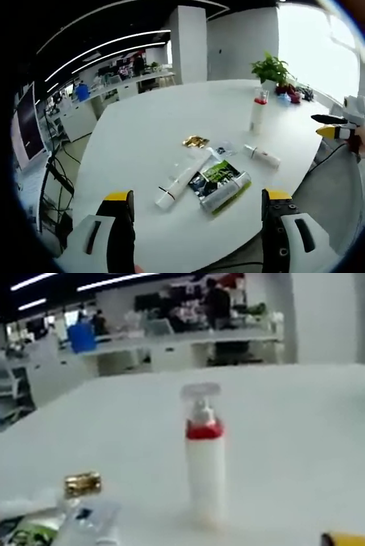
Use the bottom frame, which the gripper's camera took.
- Can you measure the long white tube seen at (7, 505) to the gold sachet seen at (80, 483)? Round it. Use a full sentence.
- In the real scene, the long white tube seen at (7, 505) and the gold sachet seen at (80, 483) are separated by 13 cm, point to point.
- Distance from camera: which is greater, the long white tube seen at (7, 505) or the pump bottle seen at (202, 460)? Use a full sentence.
- Ranking the long white tube seen at (7, 505) and the pump bottle seen at (202, 460) by depth, the farther comes out as the long white tube.
- Distance of point (45, 374) from camera < 560 cm? (Y/N)
- Y
- Point (56, 429) and the pump bottle seen at (202, 460): distance? Round it. Use a full sentence.
- Taking depth into account, point (56, 429) and the pump bottle seen at (202, 460) are 54 cm apart.
